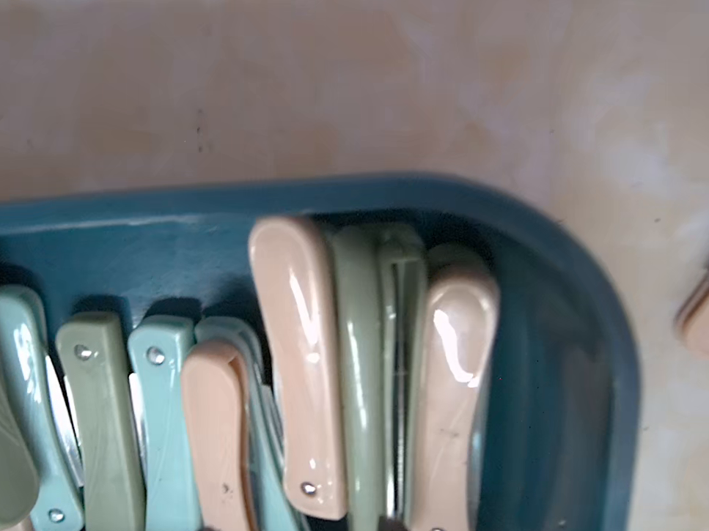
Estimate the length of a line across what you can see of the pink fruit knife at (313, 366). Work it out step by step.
Actual size ≈ 2.1 cm
Opposite edges: (273, 372), (337, 363)
Size in pixels = sqrt((337 - 273)^2 + (372 - 363)^2) = 65 px
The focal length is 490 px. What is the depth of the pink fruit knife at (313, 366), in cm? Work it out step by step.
Distance from the camera = focal length * actual size / size in pixels = 490 * 2.1 / 65 = 15.8 cm
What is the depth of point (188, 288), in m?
0.17
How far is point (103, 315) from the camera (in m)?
0.17
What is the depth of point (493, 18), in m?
0.14
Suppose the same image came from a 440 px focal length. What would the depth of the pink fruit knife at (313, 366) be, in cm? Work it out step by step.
Distance from the camera = focal length * actual size / size in pixels = 440 * 2.1 / 65 = 14.2 cm
